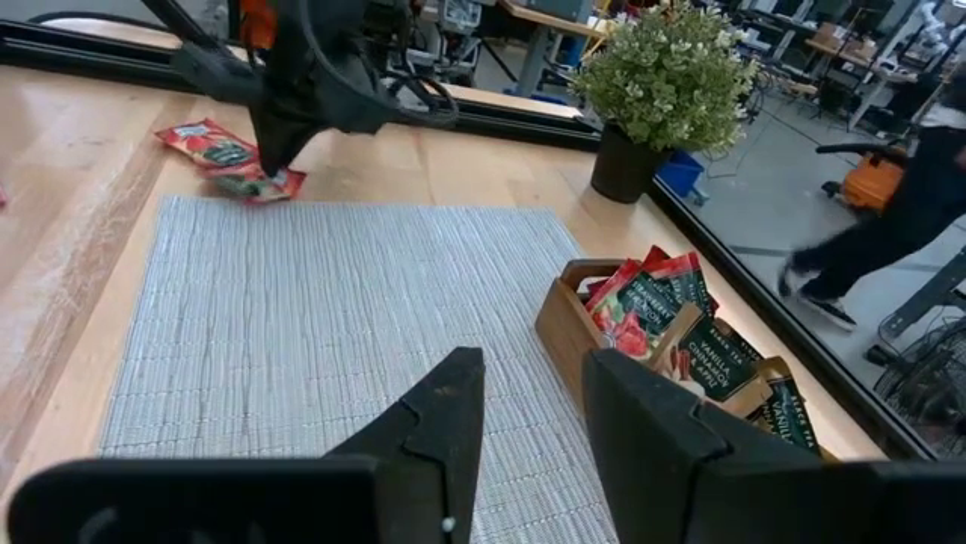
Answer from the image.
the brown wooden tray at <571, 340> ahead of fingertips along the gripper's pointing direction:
0.200 metres
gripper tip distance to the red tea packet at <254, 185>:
0.387 metres
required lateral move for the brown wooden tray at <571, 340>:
right
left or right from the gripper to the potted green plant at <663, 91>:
right
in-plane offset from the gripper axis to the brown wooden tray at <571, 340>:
right by 0.046 metres; down by 0.105 metres
